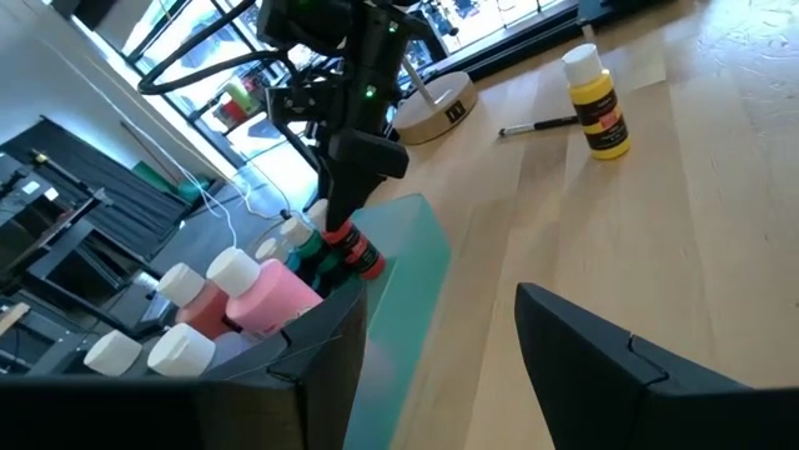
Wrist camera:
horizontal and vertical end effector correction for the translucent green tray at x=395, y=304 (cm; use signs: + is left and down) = [+2, +11]
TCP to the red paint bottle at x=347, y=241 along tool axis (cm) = 29
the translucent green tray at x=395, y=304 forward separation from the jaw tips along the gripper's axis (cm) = 18
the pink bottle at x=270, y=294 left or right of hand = left
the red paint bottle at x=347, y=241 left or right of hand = left
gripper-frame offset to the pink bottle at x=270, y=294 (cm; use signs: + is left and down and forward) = [+10, +7, +13]
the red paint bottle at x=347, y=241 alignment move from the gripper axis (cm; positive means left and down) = [+7, +10]
